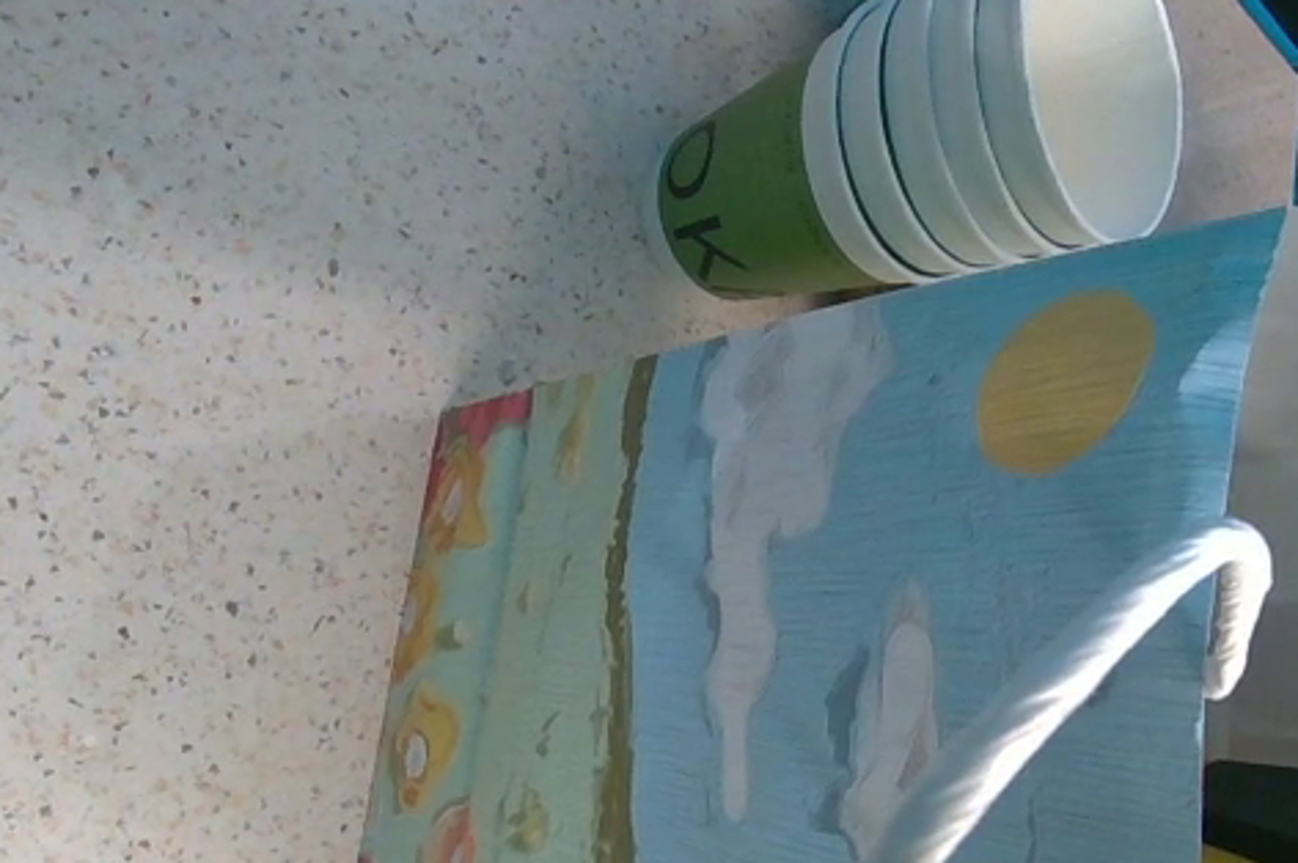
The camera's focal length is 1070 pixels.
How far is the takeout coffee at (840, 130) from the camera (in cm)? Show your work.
Real size: about 17.4 cm
Opposite edges: (658, 169), (1174, 59)
Apparent size = sqrt((1174 - 658)^2 + (169 - 59)^2) = 528 px
Distance from the camera = focal length * real size / apparent size = 1070 * 17.4 / 528 = 35.3 cm
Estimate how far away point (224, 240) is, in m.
0.298
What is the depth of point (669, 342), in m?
0.407
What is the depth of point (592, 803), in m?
0.204
